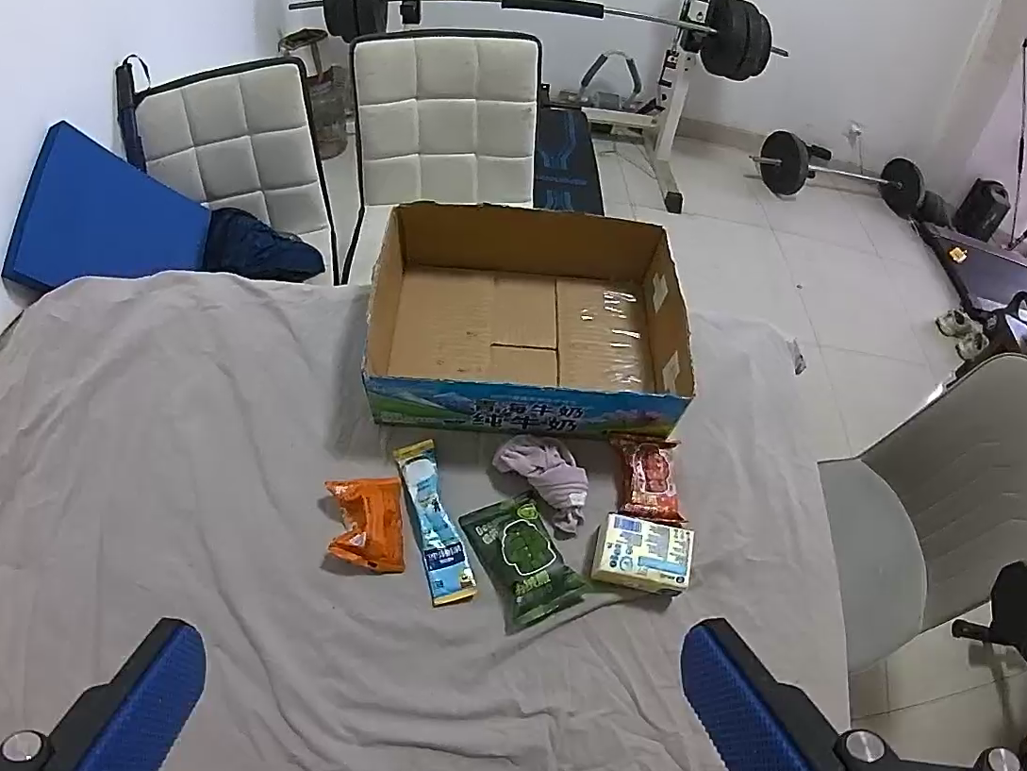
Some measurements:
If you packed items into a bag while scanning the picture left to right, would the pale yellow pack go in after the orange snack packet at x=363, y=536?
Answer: yes
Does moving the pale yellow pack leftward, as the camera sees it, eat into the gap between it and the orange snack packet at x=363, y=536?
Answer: yes
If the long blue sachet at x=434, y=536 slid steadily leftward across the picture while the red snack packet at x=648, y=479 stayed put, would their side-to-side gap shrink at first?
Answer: no
